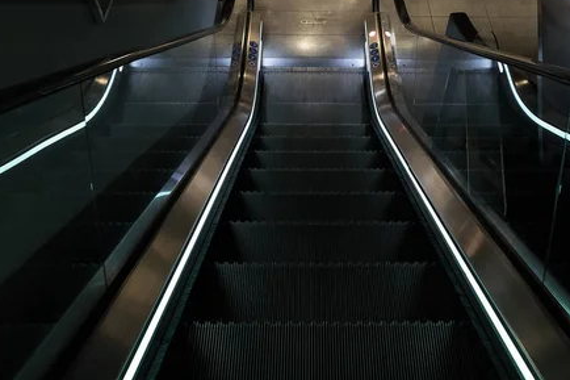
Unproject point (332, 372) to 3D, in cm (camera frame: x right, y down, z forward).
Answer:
(17, 64, 217)

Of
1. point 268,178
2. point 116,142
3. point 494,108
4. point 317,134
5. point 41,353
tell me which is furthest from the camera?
point 317,134

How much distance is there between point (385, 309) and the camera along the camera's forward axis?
108 inches

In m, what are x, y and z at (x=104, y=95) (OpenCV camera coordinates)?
(-0.73, -0.39, 2.54)

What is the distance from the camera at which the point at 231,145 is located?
14.9 ft

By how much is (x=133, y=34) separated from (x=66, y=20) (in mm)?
1325

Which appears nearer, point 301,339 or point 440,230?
point 301,339

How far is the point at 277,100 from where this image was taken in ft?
23.7

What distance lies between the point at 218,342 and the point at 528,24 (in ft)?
27.6

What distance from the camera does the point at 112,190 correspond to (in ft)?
8.40

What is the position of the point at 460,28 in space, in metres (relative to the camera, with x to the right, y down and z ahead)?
(2.09, -1.93, 7.16)

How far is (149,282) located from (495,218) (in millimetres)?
1608

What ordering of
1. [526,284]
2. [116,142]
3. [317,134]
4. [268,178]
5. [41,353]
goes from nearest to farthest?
[41,353]
[526,284]
[116,142]
[268,178]
[317,134]

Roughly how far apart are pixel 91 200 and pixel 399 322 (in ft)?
4.04

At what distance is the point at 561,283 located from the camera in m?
2.08

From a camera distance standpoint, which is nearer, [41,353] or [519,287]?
[41,353]

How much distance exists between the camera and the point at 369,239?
3.33 meters

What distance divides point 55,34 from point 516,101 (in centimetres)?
282

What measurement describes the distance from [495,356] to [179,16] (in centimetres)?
573

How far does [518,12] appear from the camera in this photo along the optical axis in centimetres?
935

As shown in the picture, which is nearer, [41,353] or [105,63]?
[41,353]

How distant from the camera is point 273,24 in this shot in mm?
8804

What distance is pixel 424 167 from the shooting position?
3892 mm
